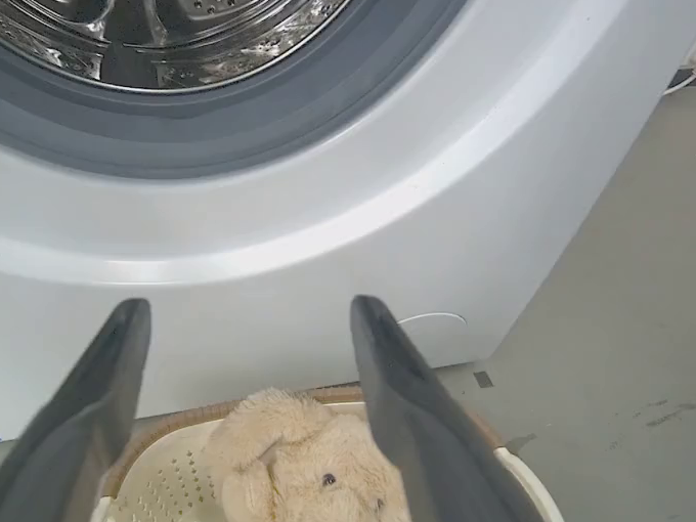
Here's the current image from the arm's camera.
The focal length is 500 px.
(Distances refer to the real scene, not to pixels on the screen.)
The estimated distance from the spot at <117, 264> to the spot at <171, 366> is 5.1 inches.
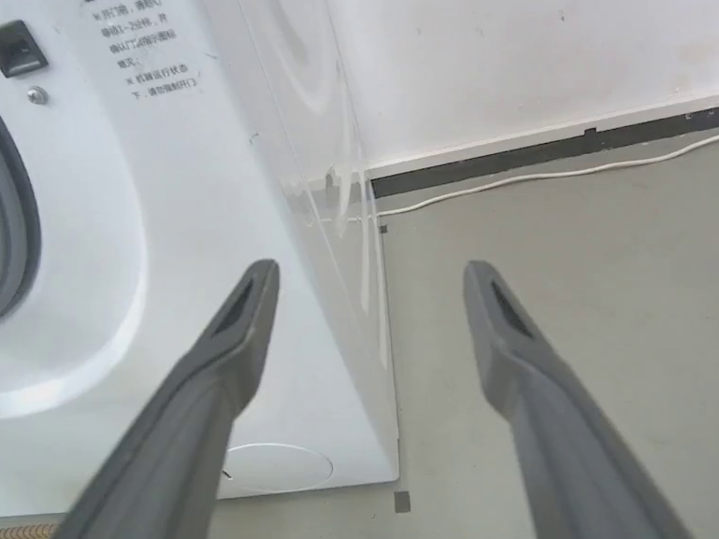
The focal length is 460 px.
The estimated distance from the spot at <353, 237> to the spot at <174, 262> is 8.8 inches.
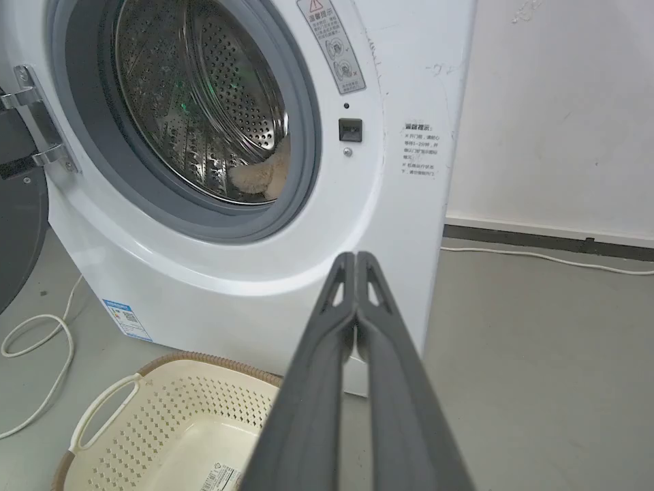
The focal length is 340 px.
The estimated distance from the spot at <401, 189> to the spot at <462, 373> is 18.2 inches.
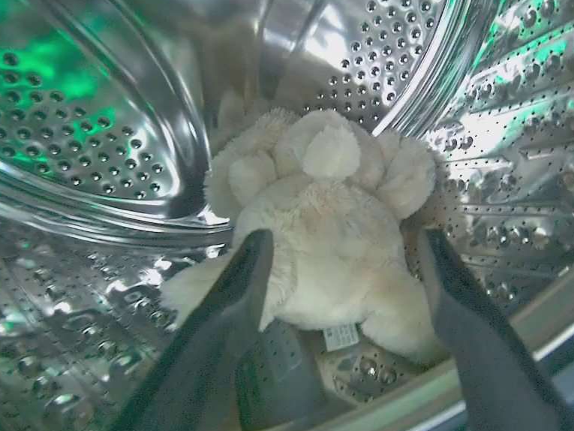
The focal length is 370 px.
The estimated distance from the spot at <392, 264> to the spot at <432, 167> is 4.5 inches.
